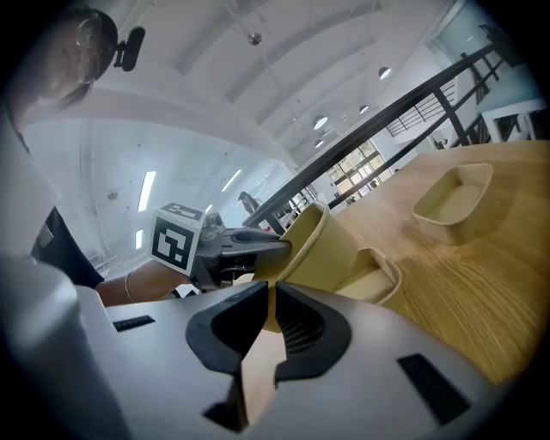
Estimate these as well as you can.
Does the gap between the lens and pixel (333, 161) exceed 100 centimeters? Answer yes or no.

no

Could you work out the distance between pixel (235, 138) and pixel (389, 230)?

Measured point to point, pixel (235, 138) and pixel (389, 230) are 214 centimeters apart.

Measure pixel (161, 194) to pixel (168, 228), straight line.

Between pixel (161, 194) and pixel (168, 228), the distance is 484 centimeters.

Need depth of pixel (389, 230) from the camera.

Pixel (389, 230) lies at roughly 23 centimeters from the camera.

